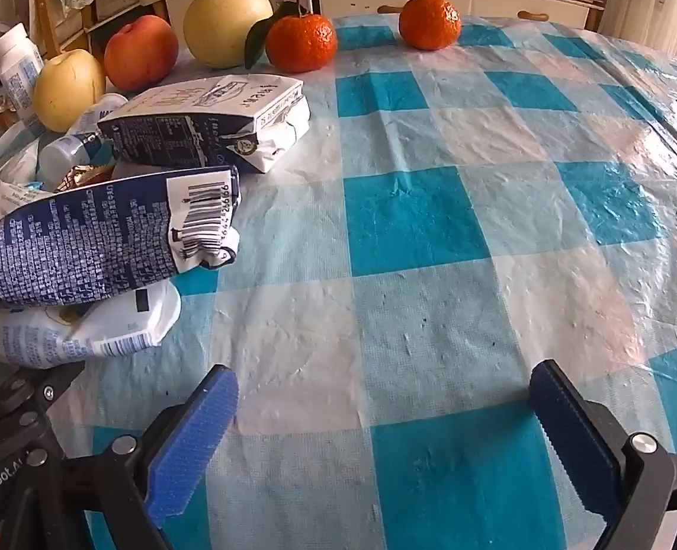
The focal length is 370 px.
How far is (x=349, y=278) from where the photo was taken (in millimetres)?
139

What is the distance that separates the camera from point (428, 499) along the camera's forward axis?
0.301 feet

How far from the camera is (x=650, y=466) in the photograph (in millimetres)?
46

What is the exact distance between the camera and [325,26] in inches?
8.75

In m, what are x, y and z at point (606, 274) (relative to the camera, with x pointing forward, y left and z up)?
(0.124, -0.113, -0.001)

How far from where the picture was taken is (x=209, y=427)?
9.3 centimetres

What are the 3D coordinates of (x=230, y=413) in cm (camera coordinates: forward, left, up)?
(10.9, 3.6, -4.5)

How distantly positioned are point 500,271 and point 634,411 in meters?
0.08

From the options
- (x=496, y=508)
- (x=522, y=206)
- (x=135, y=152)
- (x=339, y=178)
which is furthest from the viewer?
(x=135, y=152)

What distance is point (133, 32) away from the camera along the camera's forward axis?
23.7 centimetres

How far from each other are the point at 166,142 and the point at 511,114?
207 millimetres

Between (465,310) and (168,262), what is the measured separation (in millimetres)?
102

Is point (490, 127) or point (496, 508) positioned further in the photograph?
point (490, 127)

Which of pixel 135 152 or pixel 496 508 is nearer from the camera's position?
pixel 496 508

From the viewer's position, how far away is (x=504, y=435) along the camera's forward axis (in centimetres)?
9.9

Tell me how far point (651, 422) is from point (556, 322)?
58 millimetres

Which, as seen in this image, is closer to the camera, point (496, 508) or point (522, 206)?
point (496, 508)

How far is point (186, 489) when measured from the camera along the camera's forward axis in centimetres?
7.3

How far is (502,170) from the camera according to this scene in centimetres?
16.3

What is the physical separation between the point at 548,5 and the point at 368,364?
1547mm

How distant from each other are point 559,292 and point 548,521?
0.284ft

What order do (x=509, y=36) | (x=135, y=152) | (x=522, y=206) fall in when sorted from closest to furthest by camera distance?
(x=522, y=206)
(x=135, y=152)
(x=509, y=36)

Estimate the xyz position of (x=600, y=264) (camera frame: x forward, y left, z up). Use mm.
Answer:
(127, -113, 4)
